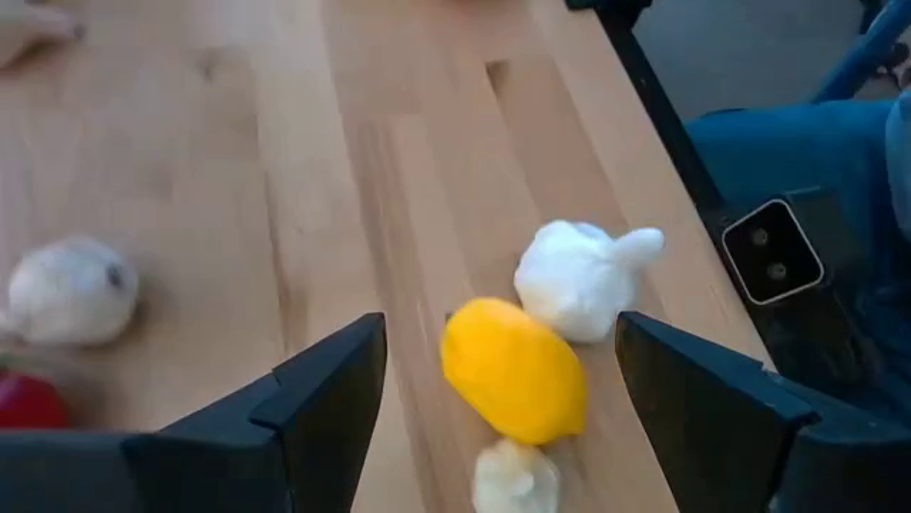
<question>right or left: which way should the red tomato located at (33, 406) be moved, in this photo, to come into line with the gripper?
a. right
b. left</question>
<answer>a.</answer>
<question>gripper too close to the garlic bulb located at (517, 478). which way should it move sideways, left or right?
a. right
b. left</question>
<answer>b.</answer>
<question>Which 3D move takes the garlic bulb located at (517, 478) to the yellow lemon located at (510, 362), stated as camera left/right, up/down and forward/back distances?
a. left: 0 inches, up: 2 inches, back: 0 inches
b. left: 0 inches, down: 2 inches, back: 0 inches</question>
<answer>a.</answer>
<question>Considering only vertical motion in the image, which direction moves the gripper away from the red tomato located at (33, 406)?
a. up
b. down</question>
<answer>a.</answer>
